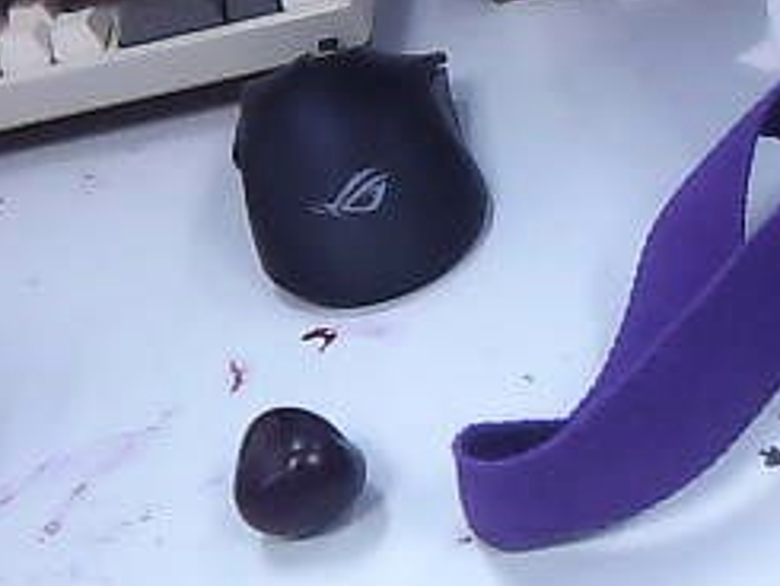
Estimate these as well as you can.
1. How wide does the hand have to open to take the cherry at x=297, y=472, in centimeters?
2.9cm
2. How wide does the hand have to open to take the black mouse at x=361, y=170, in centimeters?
6.5cm
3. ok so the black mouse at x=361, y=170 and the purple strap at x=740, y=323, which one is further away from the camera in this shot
the black mouse
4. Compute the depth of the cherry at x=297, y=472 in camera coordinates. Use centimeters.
31.2cm
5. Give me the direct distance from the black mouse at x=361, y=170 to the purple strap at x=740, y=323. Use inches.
5.8in
